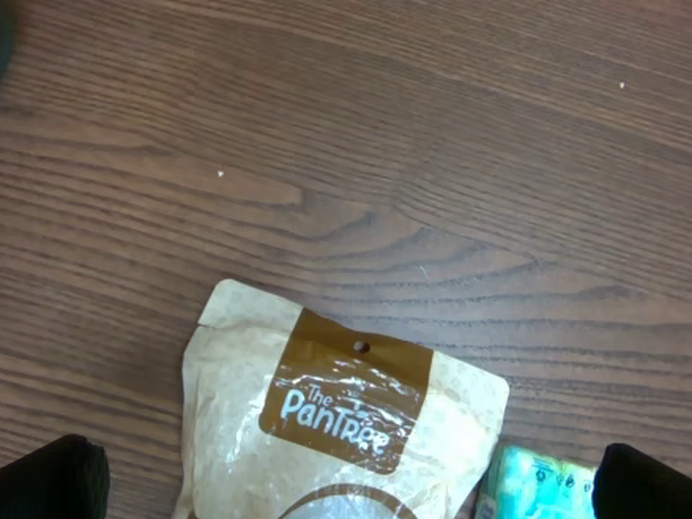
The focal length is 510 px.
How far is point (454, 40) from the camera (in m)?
0.30
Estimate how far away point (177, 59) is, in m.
0.28
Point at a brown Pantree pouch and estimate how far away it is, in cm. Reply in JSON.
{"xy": [342, 420], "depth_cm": 23.0}
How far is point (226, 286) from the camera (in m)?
0.26
